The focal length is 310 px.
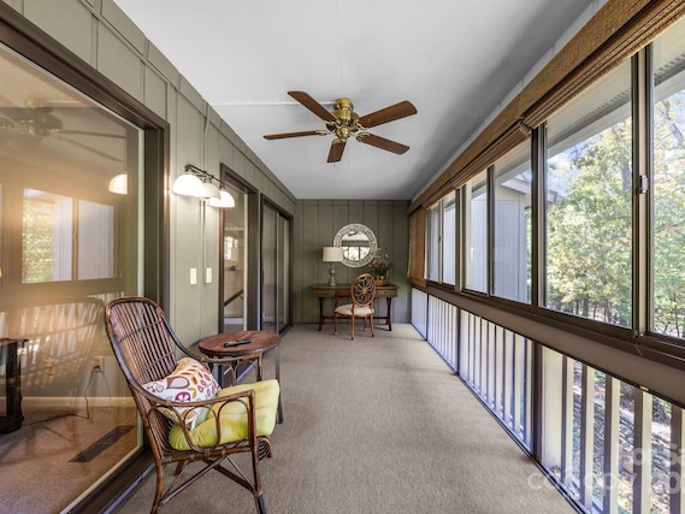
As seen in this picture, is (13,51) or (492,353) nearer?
(13,51)

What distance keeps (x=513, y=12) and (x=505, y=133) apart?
0.71 meters

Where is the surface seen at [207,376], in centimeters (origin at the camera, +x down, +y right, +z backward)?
(65, -73, -171)

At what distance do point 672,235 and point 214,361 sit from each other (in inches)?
87.0

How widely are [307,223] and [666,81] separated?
525cm

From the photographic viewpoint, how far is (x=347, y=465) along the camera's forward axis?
1829mm

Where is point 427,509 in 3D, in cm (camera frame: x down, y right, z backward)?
(123, 42, -149)

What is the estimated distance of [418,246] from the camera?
4.83 m

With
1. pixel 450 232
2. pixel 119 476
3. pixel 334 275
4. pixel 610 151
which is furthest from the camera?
pixel 334 275

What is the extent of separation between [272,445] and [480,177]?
269 centimetres

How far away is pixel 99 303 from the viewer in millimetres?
1766

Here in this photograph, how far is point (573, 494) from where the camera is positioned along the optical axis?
1.54 metres

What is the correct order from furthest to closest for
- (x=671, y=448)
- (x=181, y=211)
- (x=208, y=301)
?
(x=208, y=301) → (x=181, y=211) → (x=671, y=448)

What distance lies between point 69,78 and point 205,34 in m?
0.69

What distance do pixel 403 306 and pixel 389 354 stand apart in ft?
6.70

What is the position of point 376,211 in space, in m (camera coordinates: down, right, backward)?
(-0.88, 0.67, -5.88)

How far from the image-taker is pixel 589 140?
1.43m

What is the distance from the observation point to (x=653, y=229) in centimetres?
107

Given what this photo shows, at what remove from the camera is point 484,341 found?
2.76 meters

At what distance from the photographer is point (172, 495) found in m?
1.34

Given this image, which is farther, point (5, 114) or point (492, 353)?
point (492, 353)

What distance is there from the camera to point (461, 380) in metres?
3.06
